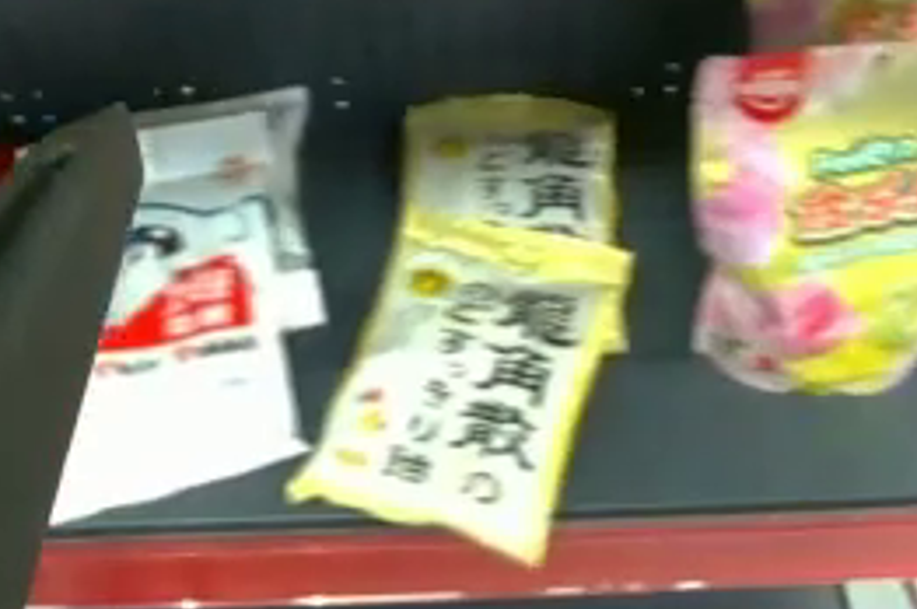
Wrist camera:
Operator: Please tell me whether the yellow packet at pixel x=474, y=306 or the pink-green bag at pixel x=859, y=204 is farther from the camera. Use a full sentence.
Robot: For the yellow packet at pixel x=474, y=306 versus the pink-green bag at pixel x=859, y=204, the deeper object is the yellow packet.
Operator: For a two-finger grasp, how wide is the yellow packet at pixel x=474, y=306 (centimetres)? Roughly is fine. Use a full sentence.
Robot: The breadth of the yellow packet at pixel x=474, y=306 is about 12 centimetres.
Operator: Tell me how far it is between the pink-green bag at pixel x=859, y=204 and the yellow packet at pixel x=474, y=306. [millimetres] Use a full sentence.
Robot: The real-world distance between the pink-green bag at pixel x=859, y=204 and the yellow packet at pixel x=474, y=306 is approximately 211 millimetres.
